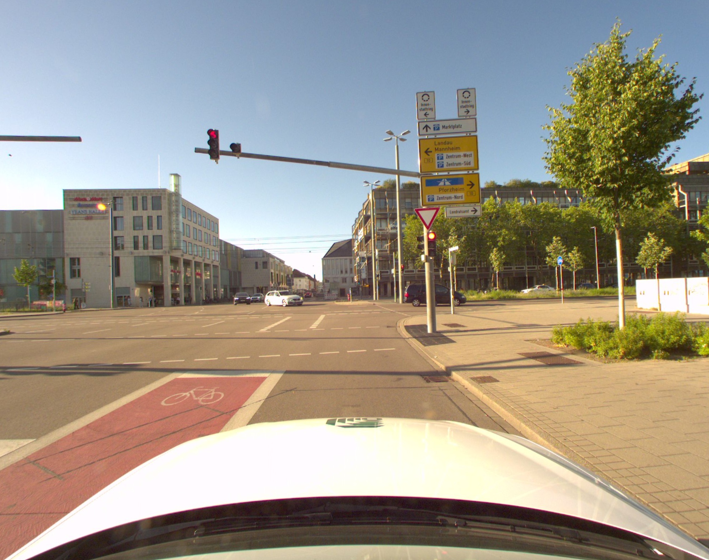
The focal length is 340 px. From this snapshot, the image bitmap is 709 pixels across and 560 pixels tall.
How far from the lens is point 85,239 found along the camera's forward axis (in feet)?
197

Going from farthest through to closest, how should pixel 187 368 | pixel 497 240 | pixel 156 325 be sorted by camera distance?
pixel 497 240
pixel 156 325
pixel 187 368

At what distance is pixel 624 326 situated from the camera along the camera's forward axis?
7.35 m

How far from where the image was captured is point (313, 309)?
2511 centimetres

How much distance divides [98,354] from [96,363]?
1371mm

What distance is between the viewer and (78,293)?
196 feet

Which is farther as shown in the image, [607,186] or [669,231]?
[669,231]

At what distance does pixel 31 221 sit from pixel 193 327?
6798 centimetres

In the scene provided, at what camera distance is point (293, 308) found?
2747 cm

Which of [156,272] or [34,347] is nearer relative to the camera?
[34,347]

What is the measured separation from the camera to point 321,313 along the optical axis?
2133cm

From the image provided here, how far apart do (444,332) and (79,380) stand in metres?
9.18

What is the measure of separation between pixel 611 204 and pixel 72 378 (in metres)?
11.0

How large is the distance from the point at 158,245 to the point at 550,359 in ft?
222

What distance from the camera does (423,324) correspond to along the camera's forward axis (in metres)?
13.8

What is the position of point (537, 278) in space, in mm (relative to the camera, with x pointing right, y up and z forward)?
(36861, 289, 69896)

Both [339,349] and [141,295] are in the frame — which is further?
[141,295]

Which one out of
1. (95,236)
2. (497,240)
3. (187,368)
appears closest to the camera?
(187,368)

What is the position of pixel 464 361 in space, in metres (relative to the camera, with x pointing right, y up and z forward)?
(2.15, -1.58, 6.69)

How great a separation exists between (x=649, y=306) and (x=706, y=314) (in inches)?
112

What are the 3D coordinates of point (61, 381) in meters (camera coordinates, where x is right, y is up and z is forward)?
(-5.08, -1.73, 5.84)

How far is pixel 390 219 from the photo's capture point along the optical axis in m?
67.7

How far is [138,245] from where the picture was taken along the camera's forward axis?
6083cm
